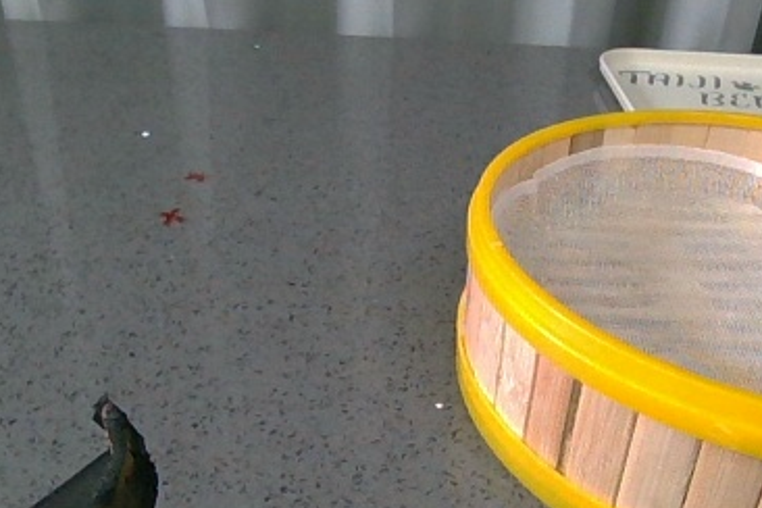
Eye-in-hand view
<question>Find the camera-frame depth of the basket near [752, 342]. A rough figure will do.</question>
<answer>0.29 m</answer>
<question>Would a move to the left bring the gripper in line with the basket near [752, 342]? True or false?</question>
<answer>false</answer>
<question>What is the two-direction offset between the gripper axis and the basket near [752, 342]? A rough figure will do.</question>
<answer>right 0.11 m, down 0.09 m</answer>
